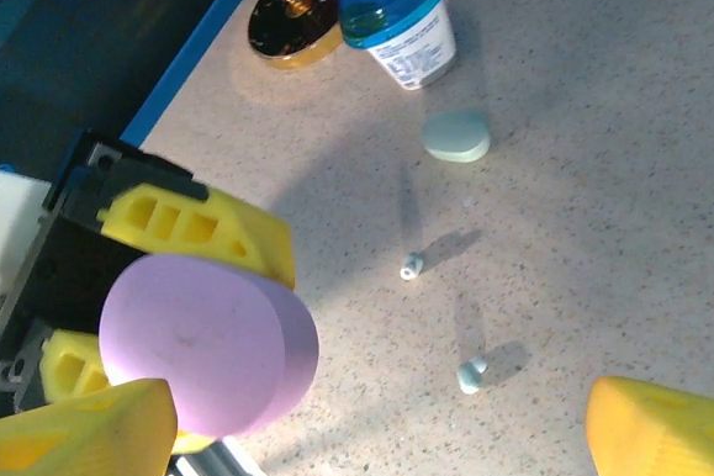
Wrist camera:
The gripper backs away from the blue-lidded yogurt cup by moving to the left.
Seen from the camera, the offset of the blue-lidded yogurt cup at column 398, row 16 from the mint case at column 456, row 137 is 2.0 inches to the left, 3.6 inches up and 1.0 inches back.
